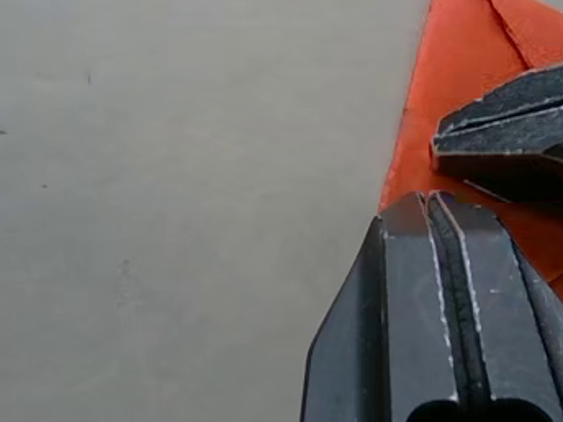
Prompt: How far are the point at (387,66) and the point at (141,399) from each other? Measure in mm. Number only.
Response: 75

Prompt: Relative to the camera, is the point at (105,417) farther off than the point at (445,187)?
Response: No

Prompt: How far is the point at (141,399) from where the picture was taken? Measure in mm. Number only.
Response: 93

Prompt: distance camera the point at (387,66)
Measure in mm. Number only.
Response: 126

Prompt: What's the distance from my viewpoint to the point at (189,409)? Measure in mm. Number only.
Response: 94

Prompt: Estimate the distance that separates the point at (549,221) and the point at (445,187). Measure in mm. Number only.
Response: 19

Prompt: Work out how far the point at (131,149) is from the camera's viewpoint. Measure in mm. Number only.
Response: 108

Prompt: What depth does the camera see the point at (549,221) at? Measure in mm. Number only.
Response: 107

